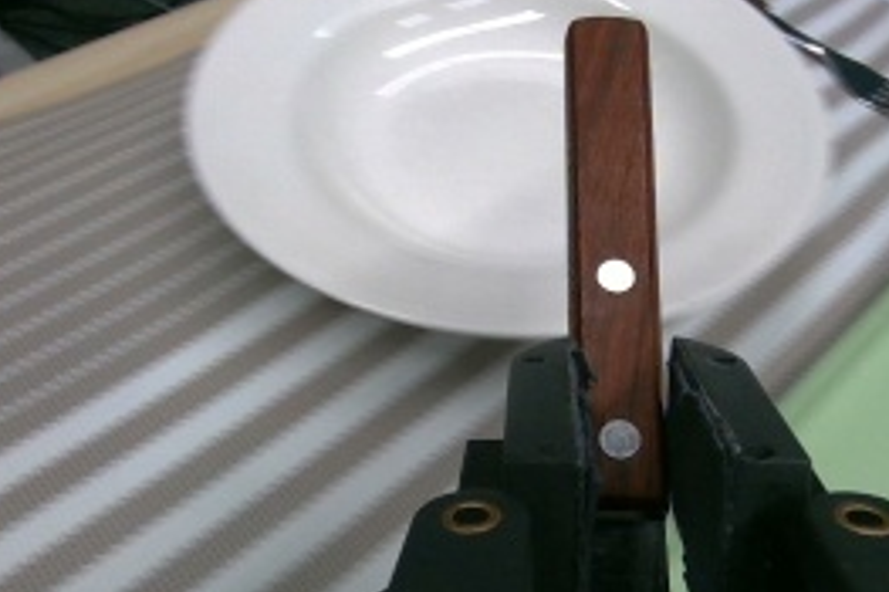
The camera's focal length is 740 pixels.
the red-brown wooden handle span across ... 1.2cm
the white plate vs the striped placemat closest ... the striped placemat
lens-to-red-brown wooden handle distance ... 10.1cm
